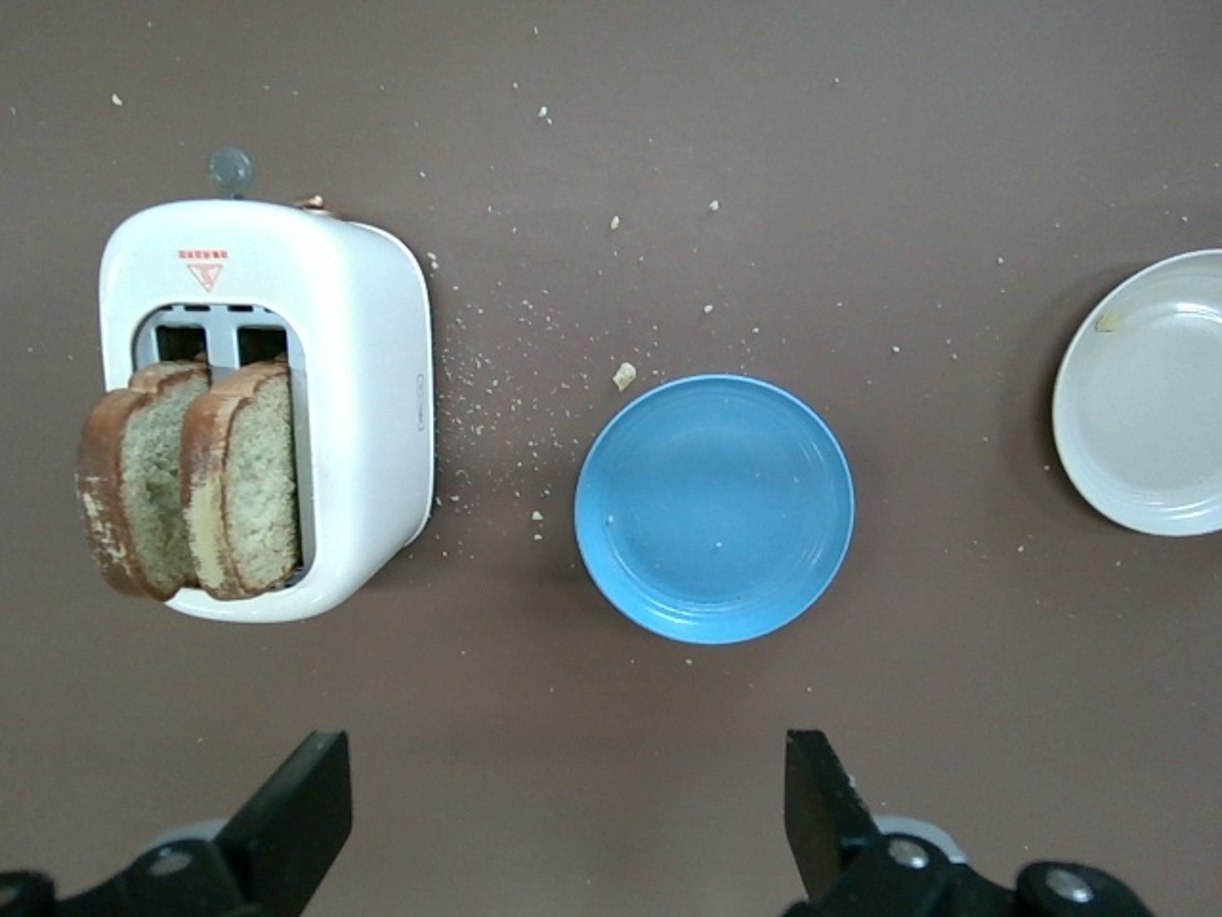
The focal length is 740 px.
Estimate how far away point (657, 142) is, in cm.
49.7
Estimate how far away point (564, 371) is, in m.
0.530
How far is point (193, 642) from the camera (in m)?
0.577
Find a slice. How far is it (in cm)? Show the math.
Location: (128, 497)
Edges: (130, 593), (146, 368)
Span in pixels = √((146 - 130)² + (593 - 368)²) = 226 px
Physical span ≈ 10.4 cm
Distance = focal length × physical span / span in pixels = 740 × 10.4 / 226 = 34.1 cm
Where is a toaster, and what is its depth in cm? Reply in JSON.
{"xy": [235, 281], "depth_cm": 36.1}
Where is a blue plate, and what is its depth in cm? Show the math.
Location: (715, 488)
Edges: (575, 509), (852, 509)
Span in pixels = 852 - 575 = 277 px
Physical span ≈ 19.7 cm
Distance = focal length × physical span / span in pixels = 740 × 19.7 / 277 = 52.6 cm
